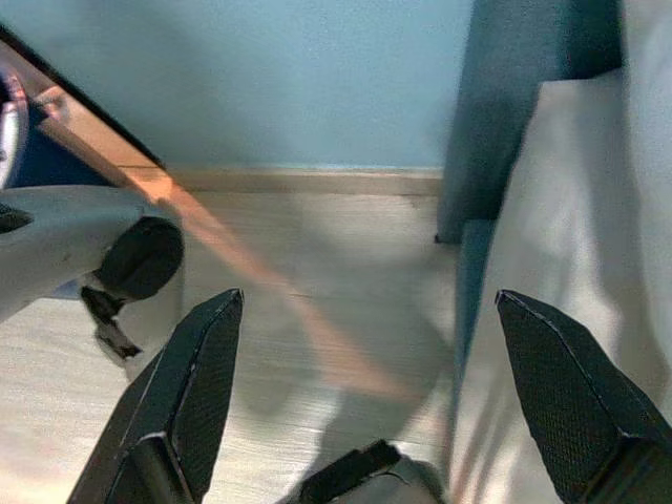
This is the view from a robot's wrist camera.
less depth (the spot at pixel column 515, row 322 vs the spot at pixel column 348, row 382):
spot at pixel column 515, row 322
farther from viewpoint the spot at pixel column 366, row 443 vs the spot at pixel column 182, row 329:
spot at pixel column 366, row 443
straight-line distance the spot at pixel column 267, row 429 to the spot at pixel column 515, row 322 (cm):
64.3
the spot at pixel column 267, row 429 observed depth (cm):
66.8
